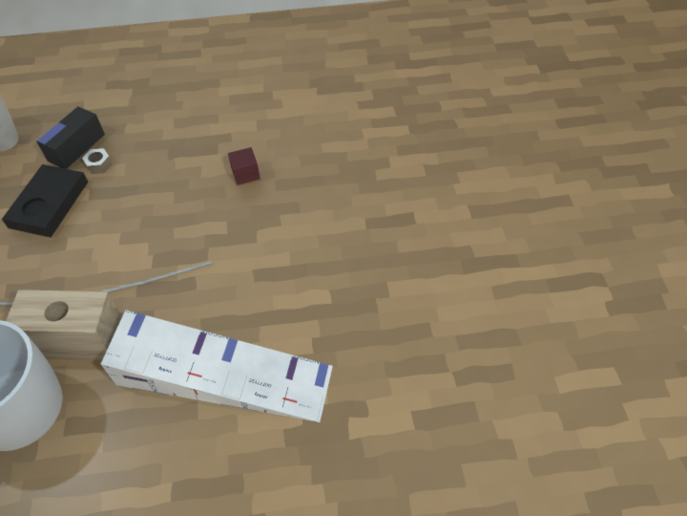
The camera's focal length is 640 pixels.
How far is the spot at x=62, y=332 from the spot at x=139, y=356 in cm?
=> Roughly 7 cm.
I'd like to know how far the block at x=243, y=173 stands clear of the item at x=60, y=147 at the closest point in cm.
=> Roughly 17 cm.
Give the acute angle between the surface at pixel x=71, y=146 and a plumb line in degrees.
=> Roughly 0°.
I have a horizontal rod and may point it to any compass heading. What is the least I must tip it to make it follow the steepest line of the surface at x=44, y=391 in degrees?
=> Roughly 88°.
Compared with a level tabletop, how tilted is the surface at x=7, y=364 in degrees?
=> Roughly 82°.
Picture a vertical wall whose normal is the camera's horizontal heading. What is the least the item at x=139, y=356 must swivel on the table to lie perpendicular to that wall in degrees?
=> Roughly 77°.
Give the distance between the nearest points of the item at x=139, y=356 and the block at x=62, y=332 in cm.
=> Roughly 1 cm.
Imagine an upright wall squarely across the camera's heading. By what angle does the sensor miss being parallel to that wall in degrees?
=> Roughly 54°.
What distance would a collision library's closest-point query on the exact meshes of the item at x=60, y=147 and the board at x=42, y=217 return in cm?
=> Roughly 1 cm.
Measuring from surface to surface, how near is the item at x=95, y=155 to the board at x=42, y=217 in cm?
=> Roughly 1 cm.
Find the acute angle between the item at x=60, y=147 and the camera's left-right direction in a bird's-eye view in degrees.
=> Roughly 60°.
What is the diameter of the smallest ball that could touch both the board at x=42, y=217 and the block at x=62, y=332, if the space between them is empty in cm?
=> Roughly 10 cm.
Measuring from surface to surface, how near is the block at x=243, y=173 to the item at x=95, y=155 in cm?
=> Roughly 14 cm.
